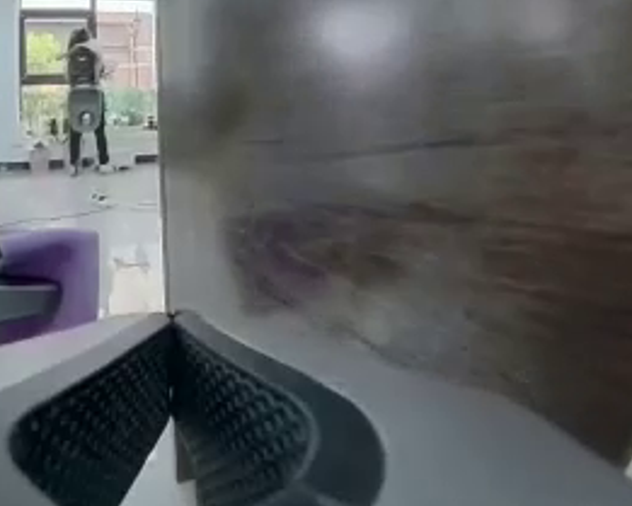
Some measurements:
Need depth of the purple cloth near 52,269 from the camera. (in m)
The estimated depth of the purple cloth near 52,269 from the camera is 0.264 m.

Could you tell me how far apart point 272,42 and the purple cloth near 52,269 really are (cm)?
The straight-line distance between point 272,42 and the purple cloth near 52,269 is 25.8 cm.

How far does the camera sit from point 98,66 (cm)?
From where the picture was taken, point 98,66 is about 254.1 cm away.

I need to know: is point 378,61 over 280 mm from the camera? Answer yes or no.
No.

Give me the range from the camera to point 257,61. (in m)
From the viewpoint of this photo, point 257,61 is 0.180 m away.

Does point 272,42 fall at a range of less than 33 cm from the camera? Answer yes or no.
Yes.

